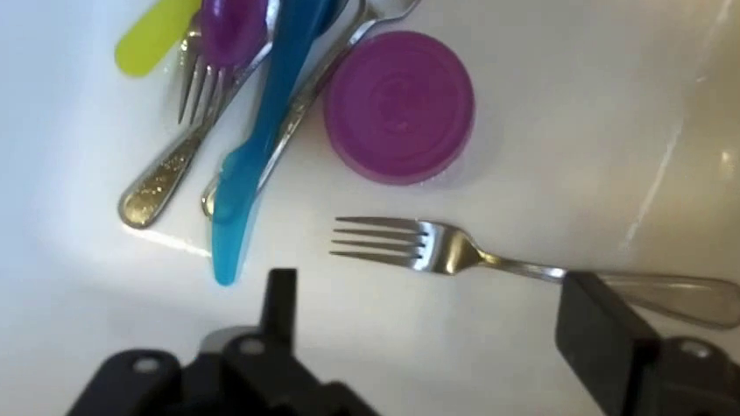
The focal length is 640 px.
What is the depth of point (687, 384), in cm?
10.6
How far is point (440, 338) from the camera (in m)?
0.34
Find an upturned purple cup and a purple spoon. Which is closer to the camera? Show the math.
Upturned purple cup: pixel (399, 107), depth ~ 25.2 cm
Purple spoon: pixel (233, 15), depth ~ 32.1 cm
Depths: 25.2 < 32.1
Closer to the camera: upturned purple cup
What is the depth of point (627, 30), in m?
0.32
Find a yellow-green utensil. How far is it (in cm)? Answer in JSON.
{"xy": [163, 23], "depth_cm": 33.6}
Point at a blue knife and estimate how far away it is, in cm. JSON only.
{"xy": [270, 120], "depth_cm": 33.7}
